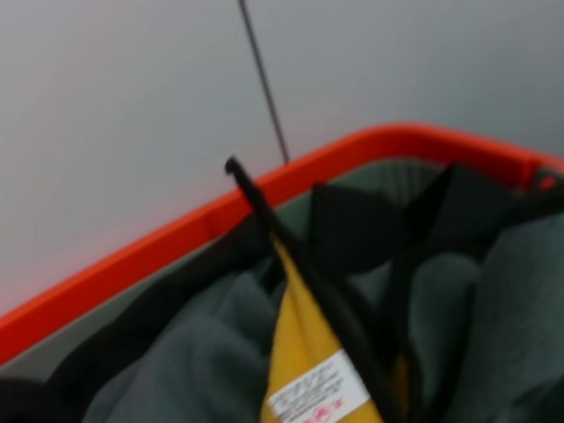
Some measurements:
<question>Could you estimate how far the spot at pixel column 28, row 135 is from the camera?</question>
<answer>Depth: 267 mm.</answer>
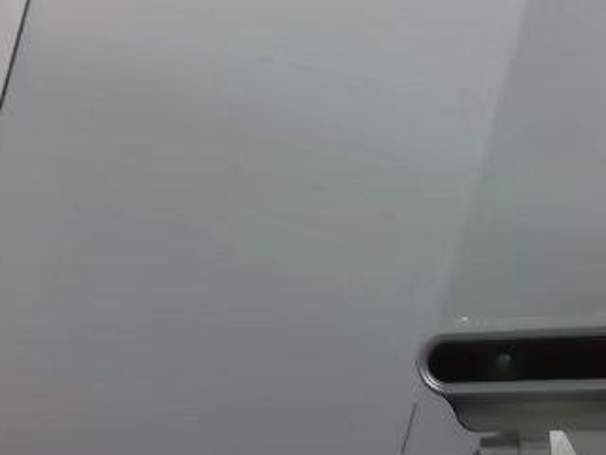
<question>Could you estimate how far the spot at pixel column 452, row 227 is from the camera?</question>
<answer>Depth: 880 mm.</answer>
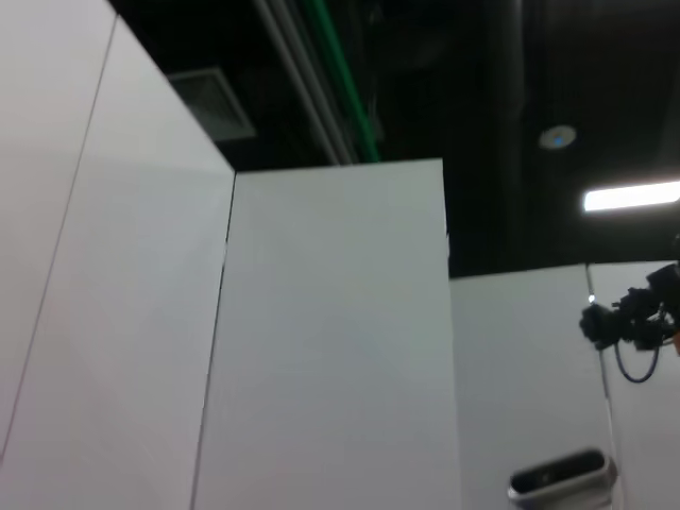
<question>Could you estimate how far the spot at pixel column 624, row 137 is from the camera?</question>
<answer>Depth: 3083 mm.</answer>
